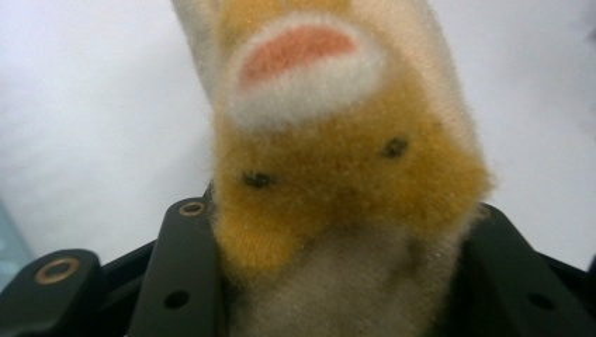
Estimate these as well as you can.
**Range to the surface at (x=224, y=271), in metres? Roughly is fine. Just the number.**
0.06

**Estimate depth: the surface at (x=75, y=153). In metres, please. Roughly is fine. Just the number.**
0.19

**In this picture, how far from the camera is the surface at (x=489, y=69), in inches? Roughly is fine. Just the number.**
9

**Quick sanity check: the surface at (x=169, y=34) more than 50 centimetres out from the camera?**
no

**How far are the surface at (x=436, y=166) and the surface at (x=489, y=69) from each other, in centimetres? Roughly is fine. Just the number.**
21

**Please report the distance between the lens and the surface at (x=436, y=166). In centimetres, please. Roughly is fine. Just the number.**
6

